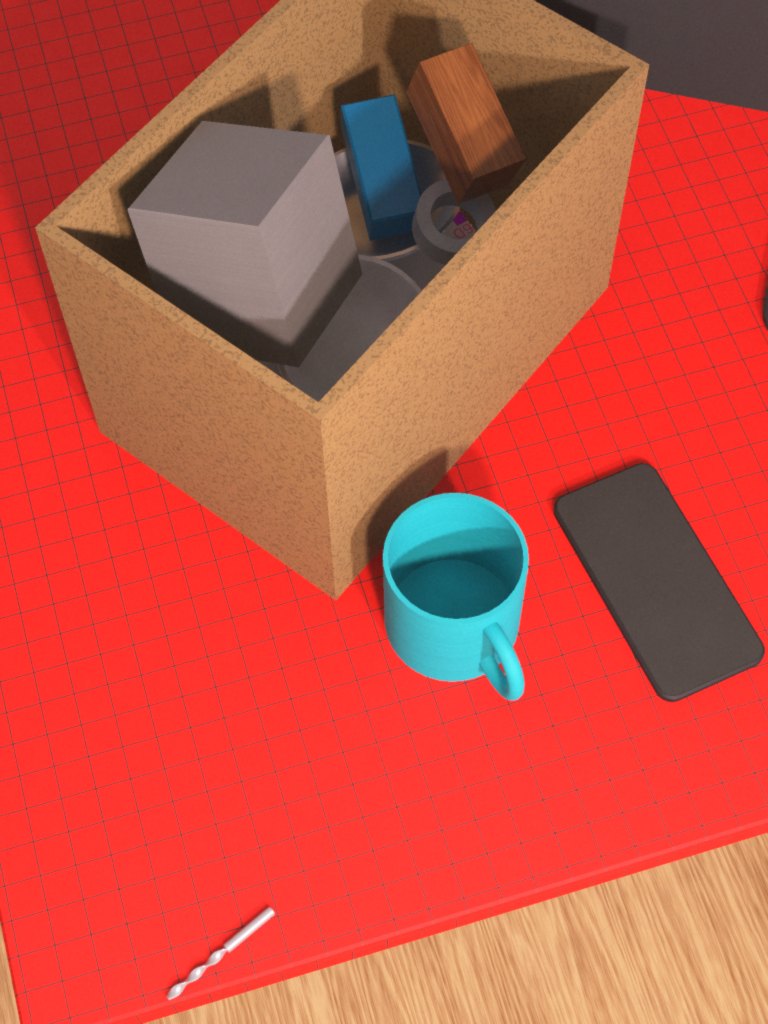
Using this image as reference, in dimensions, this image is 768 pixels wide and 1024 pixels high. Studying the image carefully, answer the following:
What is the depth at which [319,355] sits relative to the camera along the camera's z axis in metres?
1.04

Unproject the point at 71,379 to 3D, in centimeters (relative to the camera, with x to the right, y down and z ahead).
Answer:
(-21.0, -8.9, 112.4)

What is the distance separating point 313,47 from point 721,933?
3.387 ft

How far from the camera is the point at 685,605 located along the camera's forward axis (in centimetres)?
103.4

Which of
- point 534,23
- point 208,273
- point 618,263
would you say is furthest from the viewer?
point 618,263

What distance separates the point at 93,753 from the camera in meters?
1.00

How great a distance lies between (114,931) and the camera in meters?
0.95

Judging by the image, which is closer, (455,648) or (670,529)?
(455,648)

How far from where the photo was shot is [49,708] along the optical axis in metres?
1.01

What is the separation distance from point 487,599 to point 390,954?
74.2 centimetres

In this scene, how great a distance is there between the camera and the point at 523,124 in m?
1.07

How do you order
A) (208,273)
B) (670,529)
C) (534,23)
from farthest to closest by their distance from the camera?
(670,529), (534,23), (208,273)

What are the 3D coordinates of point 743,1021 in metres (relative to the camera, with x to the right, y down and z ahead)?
(0.352, 0.499, 1.638)

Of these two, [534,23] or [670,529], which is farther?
[670,529]

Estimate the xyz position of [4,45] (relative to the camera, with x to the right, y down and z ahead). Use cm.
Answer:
(-28.7, -35.2, 126.3)

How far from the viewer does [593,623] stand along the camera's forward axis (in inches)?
40.86

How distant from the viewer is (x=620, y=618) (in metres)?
1.03

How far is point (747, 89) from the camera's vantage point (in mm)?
1043

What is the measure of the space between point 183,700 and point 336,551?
133mm

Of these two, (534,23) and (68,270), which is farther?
(534,23)

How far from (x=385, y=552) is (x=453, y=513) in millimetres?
58

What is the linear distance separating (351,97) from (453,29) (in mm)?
101

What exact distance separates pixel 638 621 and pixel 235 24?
56.8 cm
